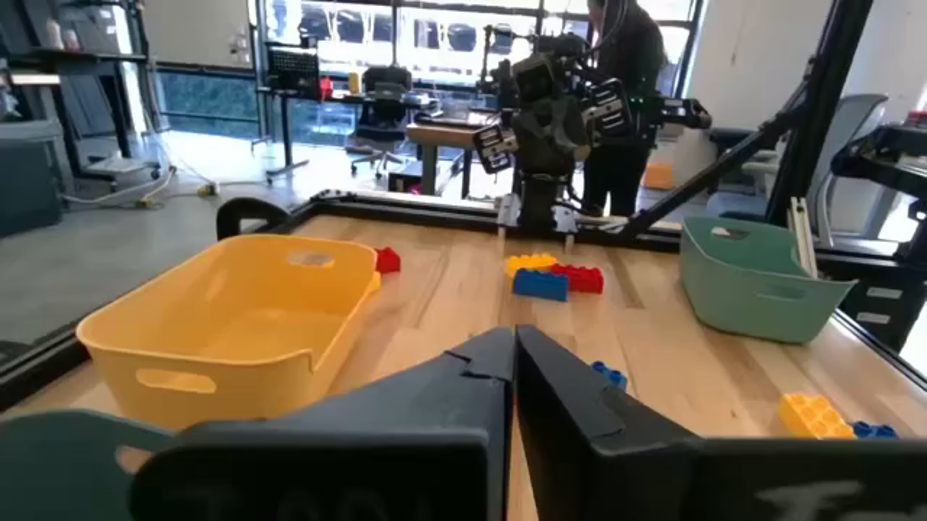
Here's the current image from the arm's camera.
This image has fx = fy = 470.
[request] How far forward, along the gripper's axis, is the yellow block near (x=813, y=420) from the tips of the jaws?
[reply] 7.5in
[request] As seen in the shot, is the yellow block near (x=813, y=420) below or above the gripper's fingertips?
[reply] Below
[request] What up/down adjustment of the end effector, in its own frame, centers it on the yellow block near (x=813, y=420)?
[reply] Down by 6.8in
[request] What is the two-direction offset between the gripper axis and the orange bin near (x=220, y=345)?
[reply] Left by 8.9in and down by 5.8in
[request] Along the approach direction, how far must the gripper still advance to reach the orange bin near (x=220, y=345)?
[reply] 10.1in
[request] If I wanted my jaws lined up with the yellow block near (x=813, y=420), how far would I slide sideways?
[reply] Right by 9.7in
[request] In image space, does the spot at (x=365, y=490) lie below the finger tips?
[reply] Yes
